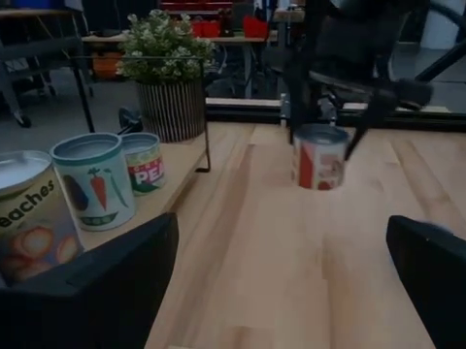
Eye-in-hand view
the red-and-white tomato can seen at [318, 159] lateral side relative to the gripper	right
the red-and-white tomato can seen at [318, 159] approach depth from the gripper tips	25.0 cm
